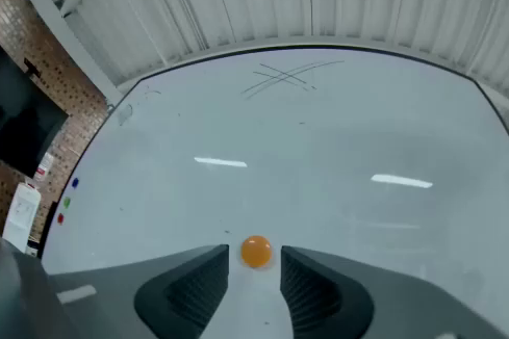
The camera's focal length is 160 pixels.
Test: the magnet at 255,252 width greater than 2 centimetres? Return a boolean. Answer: true
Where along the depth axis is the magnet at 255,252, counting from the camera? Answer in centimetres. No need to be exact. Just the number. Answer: 14
